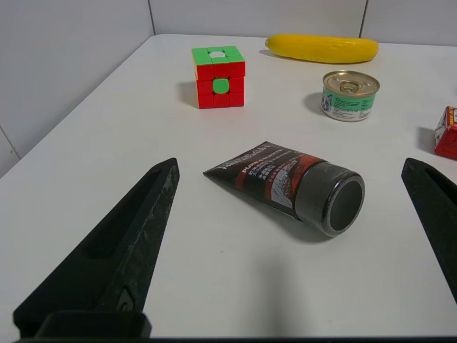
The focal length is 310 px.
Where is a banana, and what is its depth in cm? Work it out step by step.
Location: (323, 49)
Opposite edges: (266, 45), (376, 52)
Span in the image = sqrt((376 - 266)**2 + (52 - 45)**2) = 110 px
Actual span ~ 18.0 cm
Distance from the camera = focal length * actual span / span in the image = 310 * 18.0 / 110 = 50.7 cm
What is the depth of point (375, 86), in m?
0.348
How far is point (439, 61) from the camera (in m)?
0.524
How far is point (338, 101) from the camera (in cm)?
34.4
